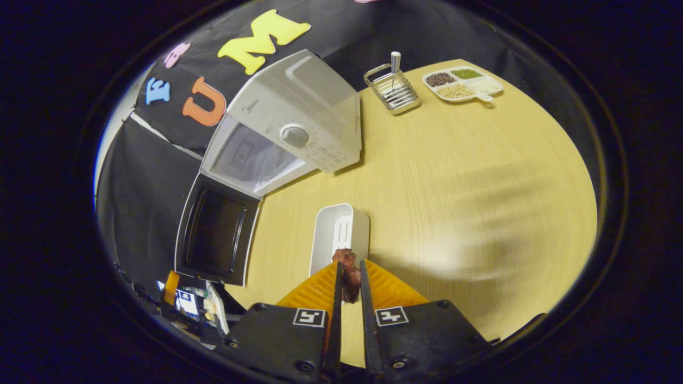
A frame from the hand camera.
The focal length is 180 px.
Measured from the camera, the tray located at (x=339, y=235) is 26.8 centimeters away.
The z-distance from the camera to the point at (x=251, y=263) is 43.3 centimeters.
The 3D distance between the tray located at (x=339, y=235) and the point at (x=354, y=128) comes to 22.3 centimeters.
